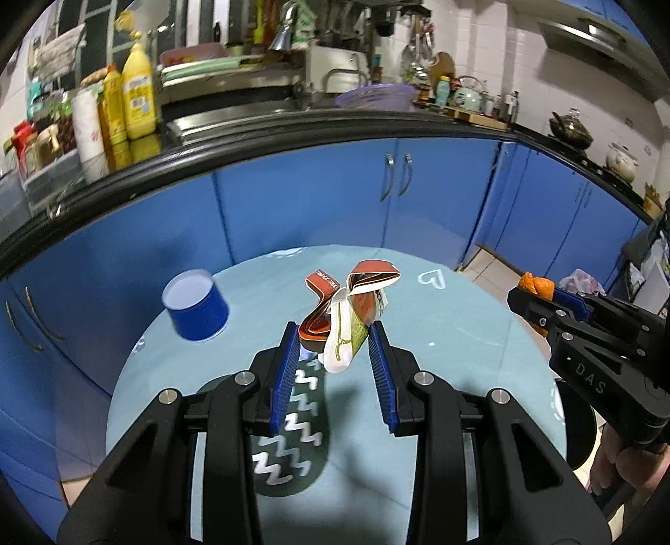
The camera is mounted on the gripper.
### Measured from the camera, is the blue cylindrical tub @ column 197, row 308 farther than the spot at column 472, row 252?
no

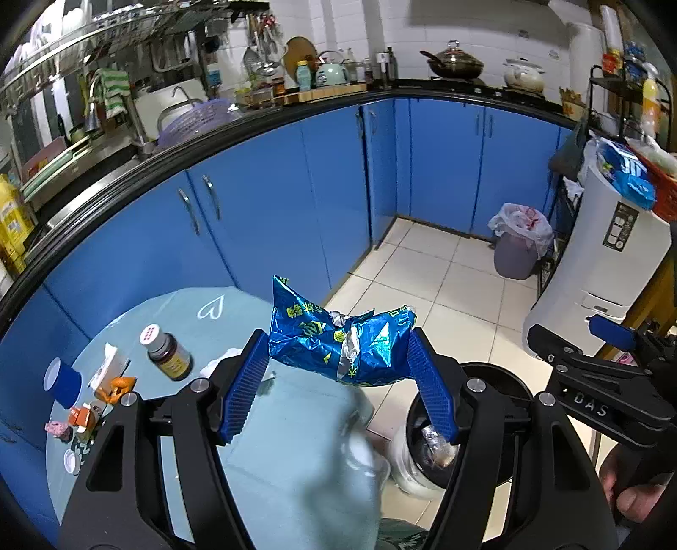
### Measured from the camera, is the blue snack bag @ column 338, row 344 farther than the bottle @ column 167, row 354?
no

